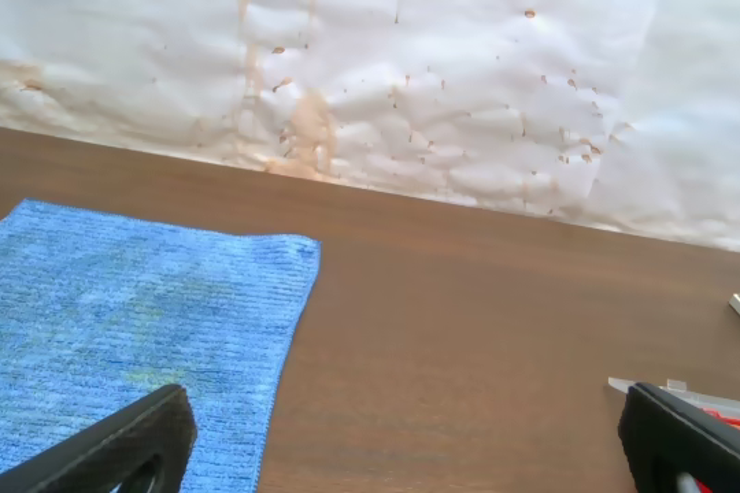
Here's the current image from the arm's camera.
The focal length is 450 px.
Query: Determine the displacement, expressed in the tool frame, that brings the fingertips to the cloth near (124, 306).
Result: Left 221 millimeters / down 116 millimeters / forward 197 millimeters.
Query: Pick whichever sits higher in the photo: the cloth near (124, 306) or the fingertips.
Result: The cloth near (124, 306).
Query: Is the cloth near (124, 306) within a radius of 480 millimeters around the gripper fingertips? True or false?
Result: True.
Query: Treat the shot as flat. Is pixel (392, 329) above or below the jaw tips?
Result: Above.
